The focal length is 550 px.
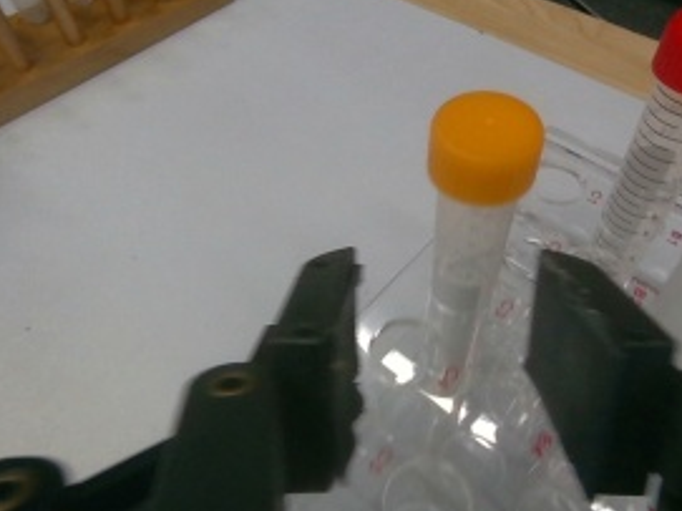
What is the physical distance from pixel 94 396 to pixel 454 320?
14.2cm

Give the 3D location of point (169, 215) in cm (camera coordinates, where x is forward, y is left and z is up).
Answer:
(25.5, 7.6, 1.8)

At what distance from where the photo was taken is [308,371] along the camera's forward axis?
74 mm

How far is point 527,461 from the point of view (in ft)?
0.364

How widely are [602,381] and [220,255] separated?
0.623ft

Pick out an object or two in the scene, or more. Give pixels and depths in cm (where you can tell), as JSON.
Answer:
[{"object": "clear tube rack", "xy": [464, 466]}, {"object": "orange-capped tube", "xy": [476, 235], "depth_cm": 10.8}]

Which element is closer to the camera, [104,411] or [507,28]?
[104,411]

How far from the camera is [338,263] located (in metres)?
0.098

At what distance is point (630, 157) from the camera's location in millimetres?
132

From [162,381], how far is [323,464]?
14.0cm

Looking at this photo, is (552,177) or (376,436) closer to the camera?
(376,436)

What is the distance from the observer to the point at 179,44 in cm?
34.1

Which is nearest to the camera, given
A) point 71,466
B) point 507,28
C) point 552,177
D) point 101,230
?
point 552,177

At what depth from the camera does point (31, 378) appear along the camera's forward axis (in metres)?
0.210

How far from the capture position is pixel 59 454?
19.1 centimetres

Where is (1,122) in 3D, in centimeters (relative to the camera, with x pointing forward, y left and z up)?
(29.9, 17.4, 6.9)

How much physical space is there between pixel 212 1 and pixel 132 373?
251mm

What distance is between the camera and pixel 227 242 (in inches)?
9.58
